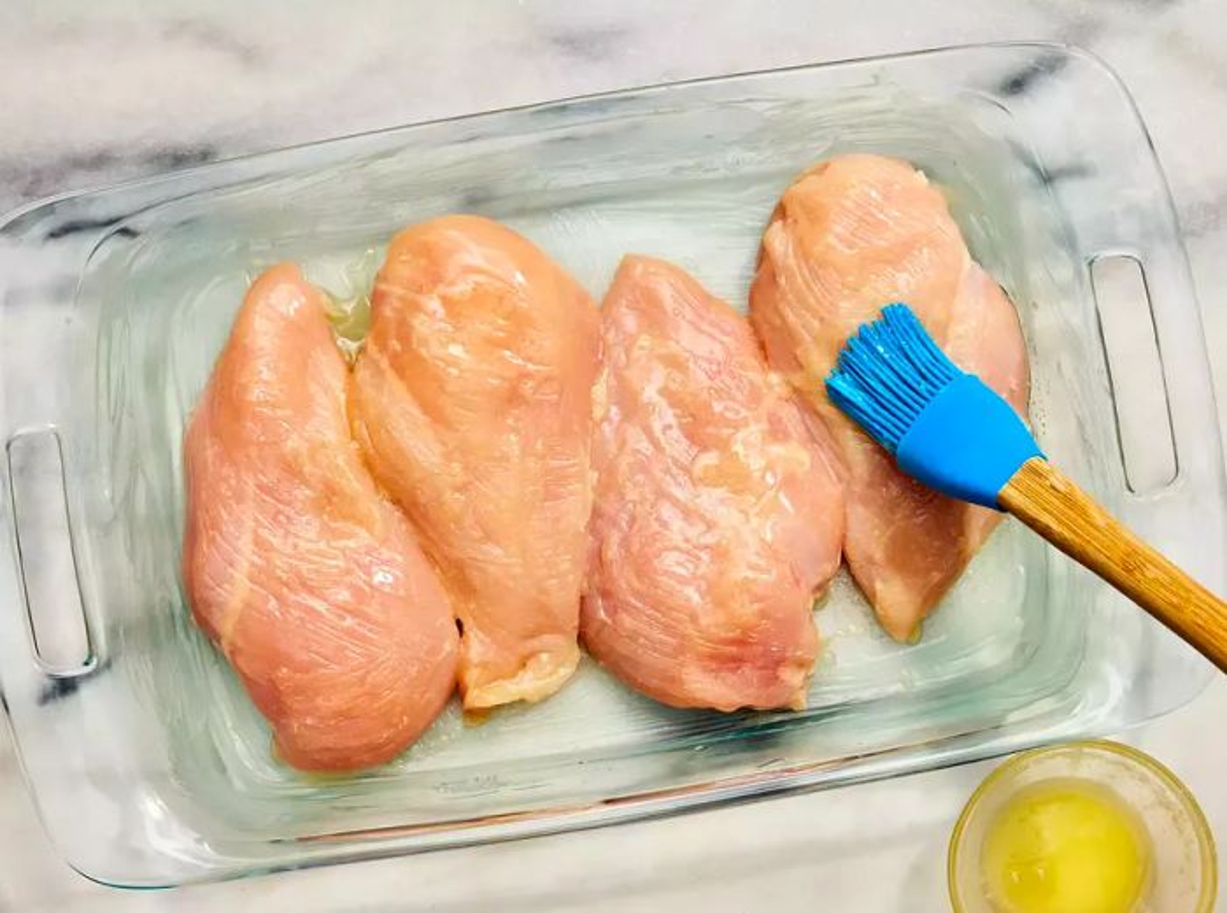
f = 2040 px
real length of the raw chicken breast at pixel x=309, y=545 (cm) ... 15.7
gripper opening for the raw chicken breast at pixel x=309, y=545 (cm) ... 7.3
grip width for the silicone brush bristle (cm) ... 4.0
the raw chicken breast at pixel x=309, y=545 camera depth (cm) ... 64.4
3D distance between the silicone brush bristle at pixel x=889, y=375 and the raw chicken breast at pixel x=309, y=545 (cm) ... 19.2
